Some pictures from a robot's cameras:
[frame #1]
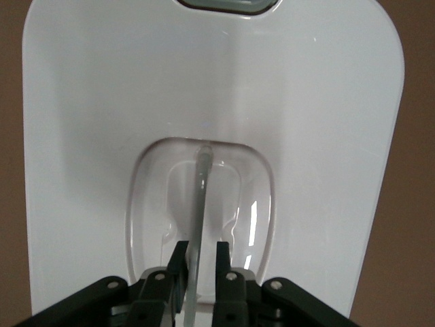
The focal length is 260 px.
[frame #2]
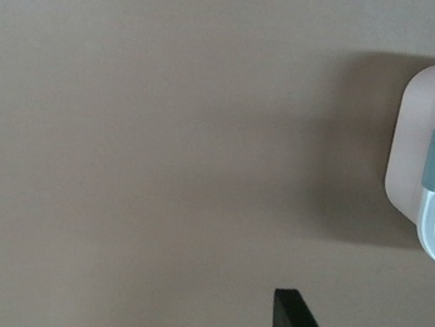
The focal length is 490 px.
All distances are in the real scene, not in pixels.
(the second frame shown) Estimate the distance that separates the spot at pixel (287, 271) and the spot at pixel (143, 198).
0.224 m
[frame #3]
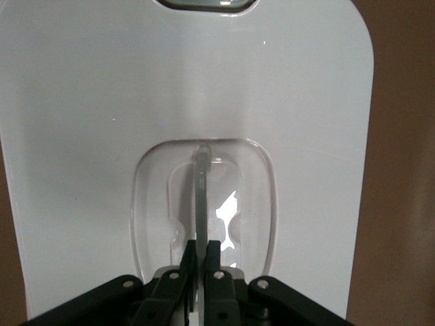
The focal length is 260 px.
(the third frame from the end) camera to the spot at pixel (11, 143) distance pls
0.163 m
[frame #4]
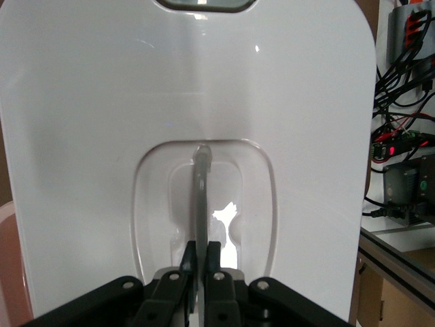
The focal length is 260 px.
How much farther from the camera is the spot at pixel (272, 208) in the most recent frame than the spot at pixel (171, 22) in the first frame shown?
0.025 m
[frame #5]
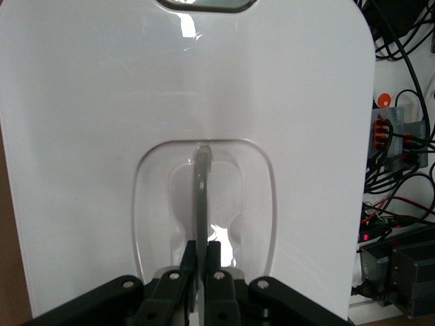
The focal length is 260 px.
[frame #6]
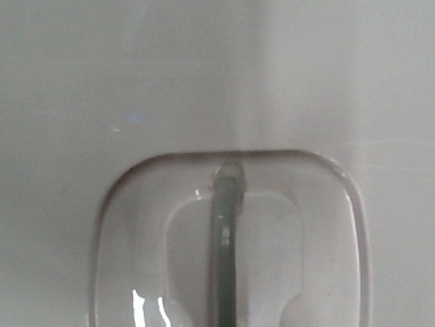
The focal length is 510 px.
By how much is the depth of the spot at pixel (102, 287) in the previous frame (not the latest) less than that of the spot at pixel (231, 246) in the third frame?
0.097 m
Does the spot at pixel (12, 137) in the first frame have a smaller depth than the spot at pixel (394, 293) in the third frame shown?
Yes
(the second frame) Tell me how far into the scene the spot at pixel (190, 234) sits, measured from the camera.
0.658 m
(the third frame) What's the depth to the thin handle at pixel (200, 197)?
0.166 m
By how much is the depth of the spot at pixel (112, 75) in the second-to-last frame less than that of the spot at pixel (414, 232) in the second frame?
0.546 m
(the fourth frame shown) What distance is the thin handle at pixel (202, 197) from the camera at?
0.154 m
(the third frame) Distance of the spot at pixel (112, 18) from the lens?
0.158 m
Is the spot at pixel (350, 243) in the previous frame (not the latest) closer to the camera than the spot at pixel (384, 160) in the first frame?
No
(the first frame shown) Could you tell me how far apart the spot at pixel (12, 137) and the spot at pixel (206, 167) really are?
0.123 m
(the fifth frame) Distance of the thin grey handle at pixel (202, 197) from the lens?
0.161 m
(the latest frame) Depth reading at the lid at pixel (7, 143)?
0.187 m
